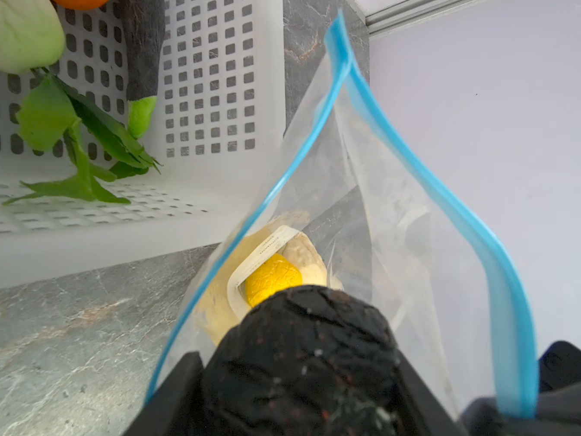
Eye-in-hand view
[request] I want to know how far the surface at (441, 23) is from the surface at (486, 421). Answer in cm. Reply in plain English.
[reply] I'd say 68.5 cm.
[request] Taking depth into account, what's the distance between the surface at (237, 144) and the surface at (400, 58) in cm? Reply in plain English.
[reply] 57.6 cm or so.
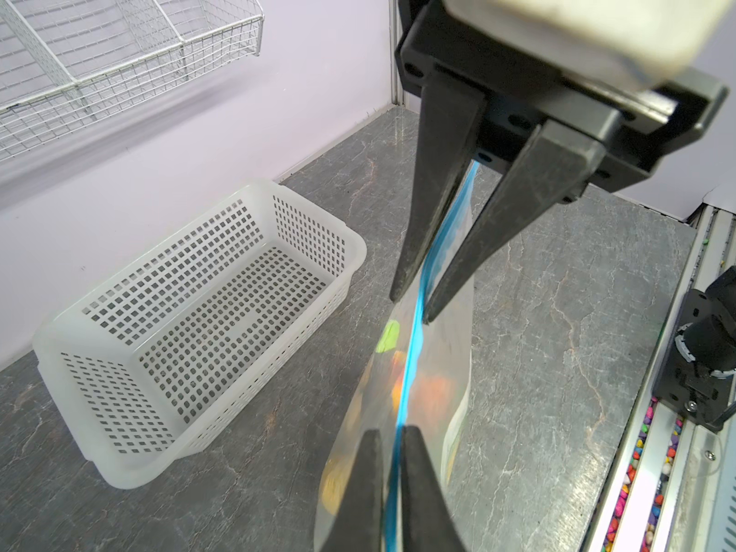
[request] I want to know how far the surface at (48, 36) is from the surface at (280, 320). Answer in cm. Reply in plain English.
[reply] I'd say 42.4 cm.
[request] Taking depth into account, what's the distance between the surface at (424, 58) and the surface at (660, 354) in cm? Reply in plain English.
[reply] 52.1 cm or so.
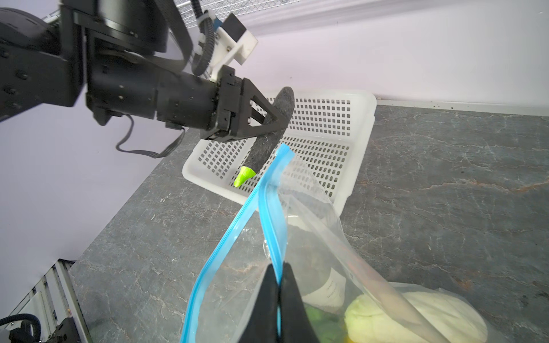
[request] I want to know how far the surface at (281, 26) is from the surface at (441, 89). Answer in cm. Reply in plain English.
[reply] I'd say 38.8 cm.
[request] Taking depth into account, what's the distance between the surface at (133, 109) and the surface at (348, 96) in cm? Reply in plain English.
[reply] 33.4 cm or so.
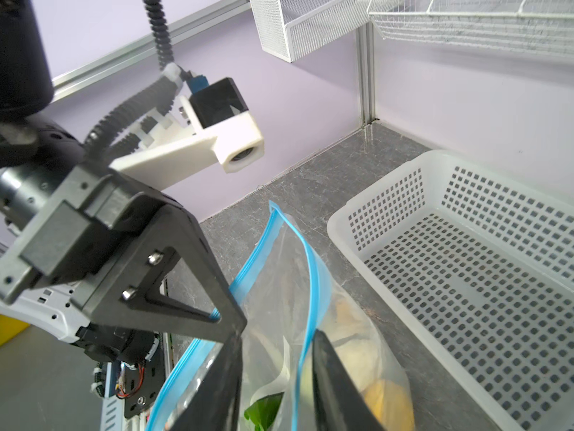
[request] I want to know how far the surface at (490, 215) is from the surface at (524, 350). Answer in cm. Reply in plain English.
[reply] I'd say 18.2 cm.
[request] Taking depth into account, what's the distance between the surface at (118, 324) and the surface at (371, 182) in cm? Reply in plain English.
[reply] 55.9 cm or so.
